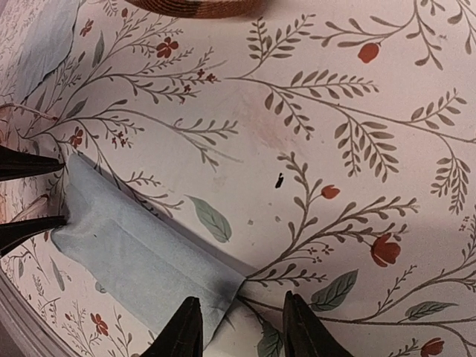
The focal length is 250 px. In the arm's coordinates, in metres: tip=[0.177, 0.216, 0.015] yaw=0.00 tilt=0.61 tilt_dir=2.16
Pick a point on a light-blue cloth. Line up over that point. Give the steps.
Light-blue cloth: at (146, 264)
Where the gripper would land: (250, 298)
Error right in the image ≈ -0.056 m
Error up in the image ≈ 0.010 m
Image right, in the arm's axes = (cos(yaw), sin(yaw)) = (cos(0.00), sin(0.00)) = (1.000, 0.000)
Image up, in the arm's axes = (-sin(yaw), cos(yaw)) = (0.000, 1.000)
Move = error right × image right + error up × image up = -0.056 × (1.000, 0.000) + 0.010 × (0.000, 1.000) = (-0.056, 0.010) m
Goal = tip + move = (0.177, 0.216) + (-0.056, 0.010) = (0.121, 0.226) m
Length of the move = √((-0.056)² + 0.010²) = 0.057 m
Lined up already (within 0.02 m)? 0.057 ≥ 0.02, so no
